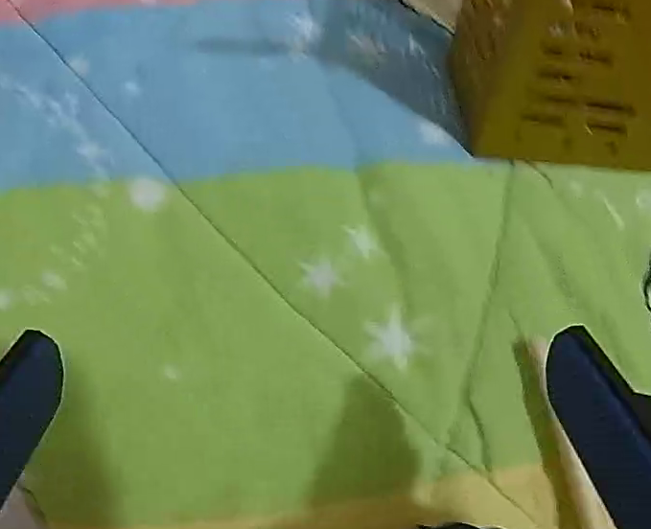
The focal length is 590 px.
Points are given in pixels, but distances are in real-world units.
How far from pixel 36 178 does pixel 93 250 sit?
1.64 inches

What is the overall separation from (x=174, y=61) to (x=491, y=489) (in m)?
0.206

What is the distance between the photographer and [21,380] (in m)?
0.094

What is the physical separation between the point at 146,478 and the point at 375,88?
178 mm

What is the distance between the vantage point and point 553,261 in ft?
0.647

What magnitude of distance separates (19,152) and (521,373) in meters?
0.193

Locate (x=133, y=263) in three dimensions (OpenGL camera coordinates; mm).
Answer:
(-61, -1, -182)

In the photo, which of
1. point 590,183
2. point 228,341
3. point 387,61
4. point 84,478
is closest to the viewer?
point 84,478

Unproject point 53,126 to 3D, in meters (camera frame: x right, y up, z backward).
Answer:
(-0.107, 0.052, -0.212)

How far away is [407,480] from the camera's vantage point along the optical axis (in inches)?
5.96

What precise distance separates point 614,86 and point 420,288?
0.362 feet

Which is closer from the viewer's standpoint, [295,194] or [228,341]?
[228,341]

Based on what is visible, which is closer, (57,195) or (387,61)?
(57,195)

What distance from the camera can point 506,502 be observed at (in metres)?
0.148

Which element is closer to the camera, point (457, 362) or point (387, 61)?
point (457, 362)

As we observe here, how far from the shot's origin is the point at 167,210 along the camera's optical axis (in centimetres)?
19.6

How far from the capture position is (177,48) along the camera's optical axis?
245mm

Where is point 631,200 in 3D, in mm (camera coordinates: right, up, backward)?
(125, 22, -219)

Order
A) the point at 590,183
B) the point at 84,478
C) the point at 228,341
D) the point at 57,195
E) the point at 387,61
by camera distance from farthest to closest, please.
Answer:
1. the point at 387,61
2. the point at 590,183
3. the point at 57,195
4. the point at 228,341
5. the point at 84,478

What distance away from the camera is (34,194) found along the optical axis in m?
0.193

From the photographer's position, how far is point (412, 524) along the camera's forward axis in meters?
0.144

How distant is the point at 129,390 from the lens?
6.22 inches

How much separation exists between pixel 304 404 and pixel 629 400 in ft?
0.307
